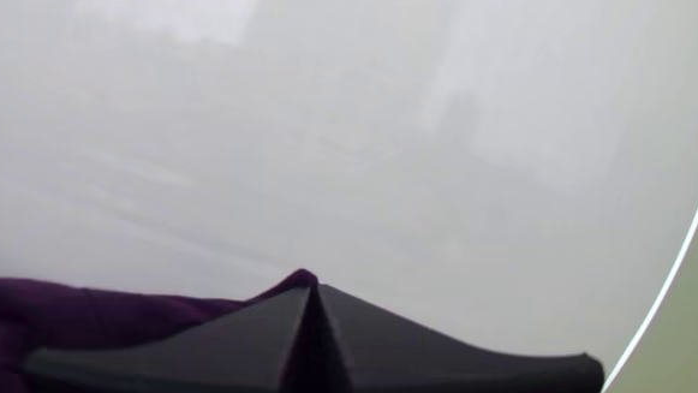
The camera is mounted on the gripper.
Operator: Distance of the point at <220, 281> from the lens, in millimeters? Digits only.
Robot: 374
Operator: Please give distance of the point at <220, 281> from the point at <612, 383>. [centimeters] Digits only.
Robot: 72.1
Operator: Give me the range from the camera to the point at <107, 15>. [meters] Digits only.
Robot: 0.282
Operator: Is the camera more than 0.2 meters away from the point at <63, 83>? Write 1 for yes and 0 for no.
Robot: 1
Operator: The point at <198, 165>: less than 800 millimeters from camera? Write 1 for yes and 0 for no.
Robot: 1
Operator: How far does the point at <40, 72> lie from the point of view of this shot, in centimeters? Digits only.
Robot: 27.8
